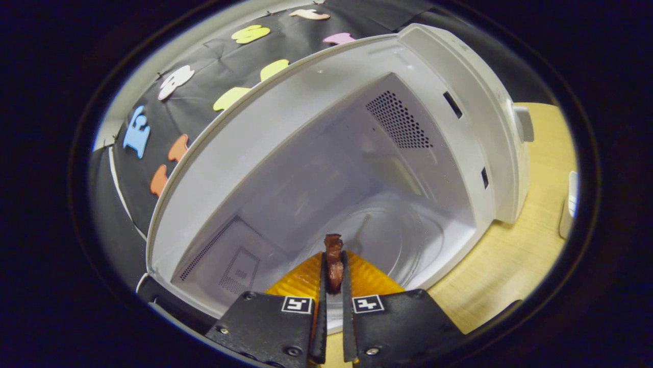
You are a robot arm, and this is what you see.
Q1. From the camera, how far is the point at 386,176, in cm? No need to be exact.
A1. Its depth is about 26 centimeters.

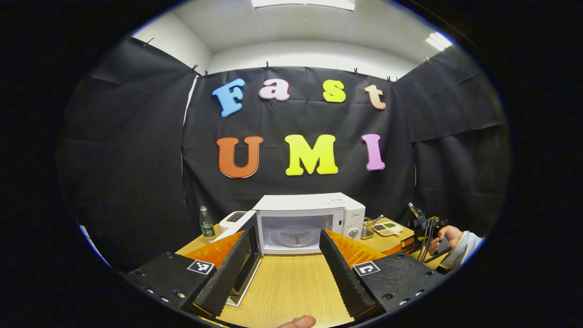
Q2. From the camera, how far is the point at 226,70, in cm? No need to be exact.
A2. Its depth is about 97 centimeters.

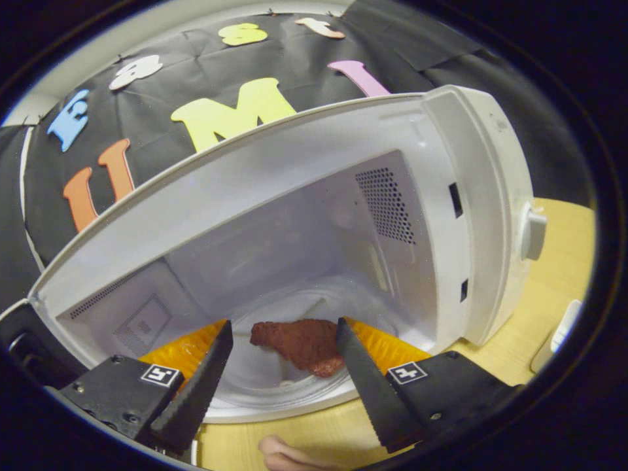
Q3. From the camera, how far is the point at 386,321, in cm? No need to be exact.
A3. Its depth is about 21 centimeters.

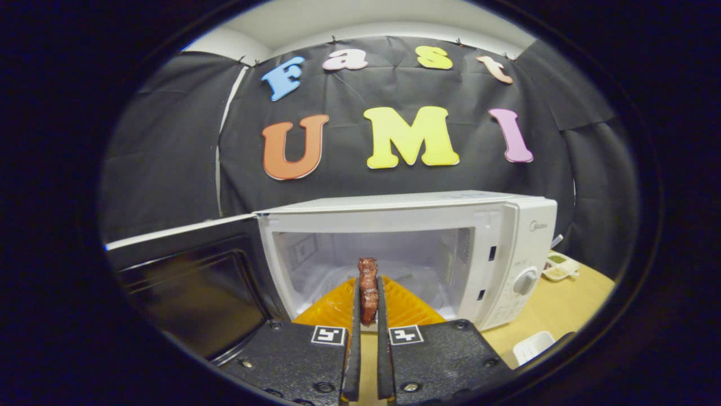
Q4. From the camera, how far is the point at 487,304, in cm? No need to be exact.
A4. Its depth is about 19 centimeters.

